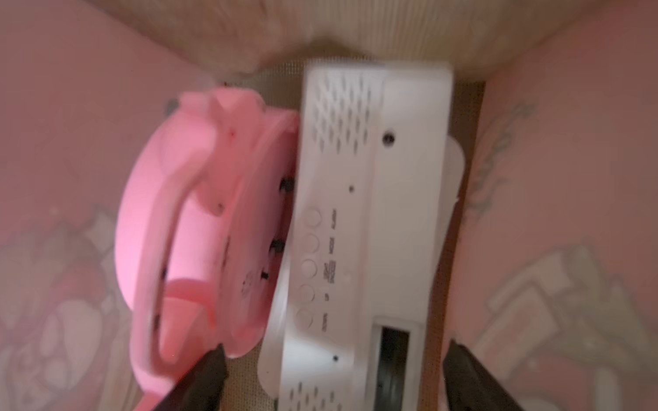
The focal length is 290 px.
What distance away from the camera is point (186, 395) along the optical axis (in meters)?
0.072

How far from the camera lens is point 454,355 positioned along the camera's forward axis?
88mm

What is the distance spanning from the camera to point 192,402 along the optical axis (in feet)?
0.242

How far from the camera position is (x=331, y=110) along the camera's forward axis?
9.6 cm

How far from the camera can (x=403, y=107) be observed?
3.66 inches

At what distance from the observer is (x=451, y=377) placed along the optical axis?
87mm

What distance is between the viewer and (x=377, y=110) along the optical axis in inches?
3.71

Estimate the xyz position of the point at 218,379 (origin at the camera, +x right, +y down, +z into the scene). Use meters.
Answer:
(-0.032, 0.047, 0.087)

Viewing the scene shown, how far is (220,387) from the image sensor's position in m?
0.088

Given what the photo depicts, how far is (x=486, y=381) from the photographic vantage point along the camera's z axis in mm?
76
